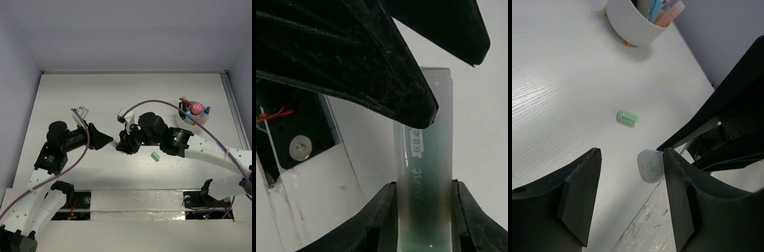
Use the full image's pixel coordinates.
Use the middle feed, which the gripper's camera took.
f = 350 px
How far apart, point to point, are the green marker @ [419, 150] and the surface at [280, 90]? Tell me briefly.
=> 29.6 cm or so.
Depth reading at the green marker @ [419, 150]? Tell me briefly.
=> 12.8 cm, roughly.
checking depth order, the surface at [453, 64] or the surface at [338, 52] nearer the camera? Tell me briefly.
=> The surface at [338, 52], by the look of it.
Find the depth of the surface at [357, 68]. Tell me briefly.
=> It's 11.8 cm away.
the camera and the surface at [489, 24] less than 58 cm apart?
=> Yes.
What's the range from the camera to the surface at [495, 173]? Tell me briefly.
=> Estimated at 32.5 cm.
How far away from the viewer does the surface at [280, 90] sit? Tell me briefly.
=> About 39.4 cm.
Tell me the distance from the viewpoint to the surface at [499, 18]. Tell me briefly.
=> The surface at [499, 18] sits about 35.7 cm away.
